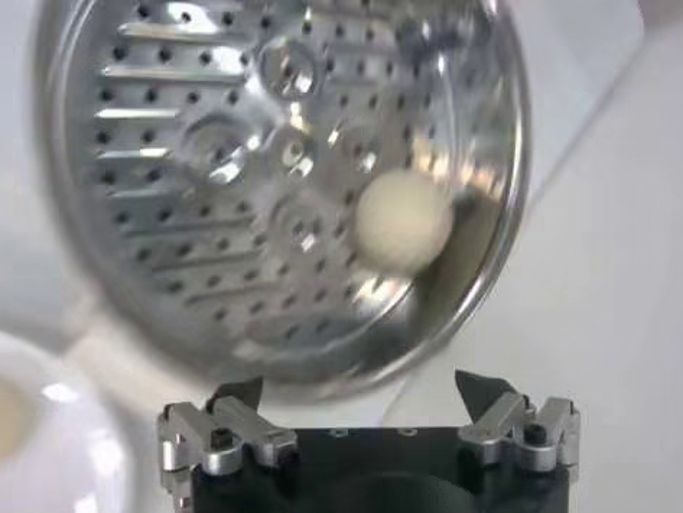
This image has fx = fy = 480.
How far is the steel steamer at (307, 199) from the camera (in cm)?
29.7
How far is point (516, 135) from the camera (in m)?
0.327
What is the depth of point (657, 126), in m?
0.592
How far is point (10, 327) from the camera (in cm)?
38.8
